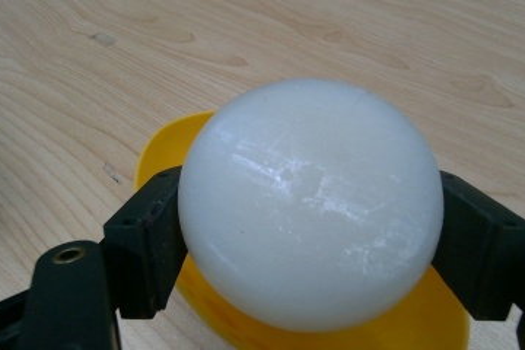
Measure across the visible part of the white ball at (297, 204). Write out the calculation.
Real size ~ 6.2 cm
Edge pixels: (180, 204), (442, 204)
Size in the image = 442 - 180 = 262 px
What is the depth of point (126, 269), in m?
0.066
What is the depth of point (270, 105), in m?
0.078
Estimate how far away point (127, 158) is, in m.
0.189
